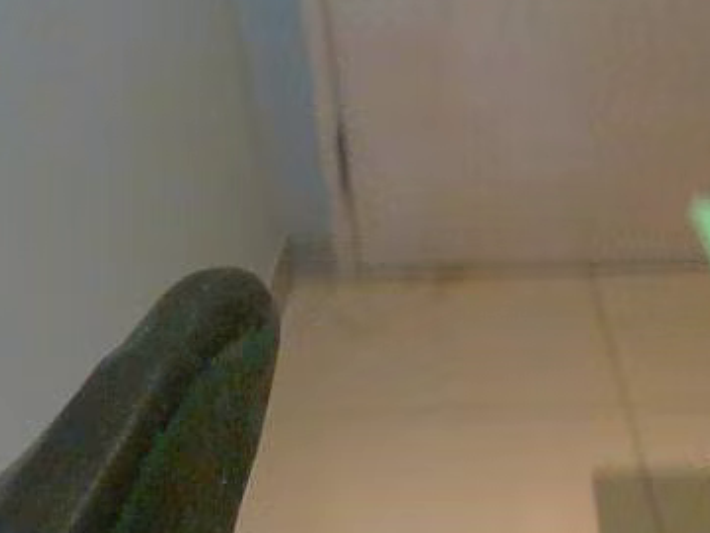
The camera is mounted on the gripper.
**Please tell me the depth of the spot at (241, 455) as seen from the camera.**
around 94 millimetres

**i need the depth for the spot at (75, 423)**
around 71 millimetres

**How far from the camera would you say the spot at (204, 415) is?**
around 79 millimetres

**Say which is more distant from the camera: the spot at (204, 275) or the spot at (156, 391).**
the spot at (204, 275)

**Along the viewing direction, how far away is the spot at (113, 356)?**
around 82 millimetres

**Tell me how far it is between the spot at (75, 423) and the spot at (113, 356).**
around 11 millimetres

